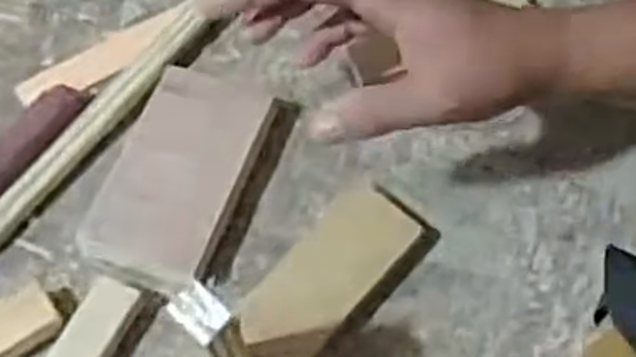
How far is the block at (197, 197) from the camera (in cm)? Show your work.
Endpoints: (234, 77), (137, 287)
Actual size: about 11.5 cm
Size in pixels = sqrt((234 - 137)^2 + (287 - 77)^2) = 231 px
Focal length: about 1000 px
Depth = focal length * actual size / size in pixels = 1000 * 11.5 / 231 = 49.8 cm
